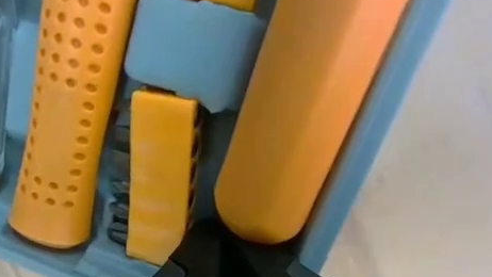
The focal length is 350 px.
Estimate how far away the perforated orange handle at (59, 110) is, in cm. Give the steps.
True span ≈ 2.1 cm
Opposite edges: (32, 107), (109, 118)
Apparent span = sqrt((109 - 32)^2 + (118 - 107)^2) = 78 px
Depth = focal length * true span / apparent span = 350 * 2.1 / 78 = 9.4 cm
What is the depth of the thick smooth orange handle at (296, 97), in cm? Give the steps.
True span ≈ 2.4 cm
Opposite edges: (251, 78), (353, 122)
Apparent span = sqrt((353 - 251)^2 + (122 - 78)^2) = 111 px
Depth = focal length * true span / apparent span = 350 * 2.4 / 111 = 7.6 cm
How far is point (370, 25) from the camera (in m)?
0.067
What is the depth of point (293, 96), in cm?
7.2
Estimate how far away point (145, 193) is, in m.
0.097
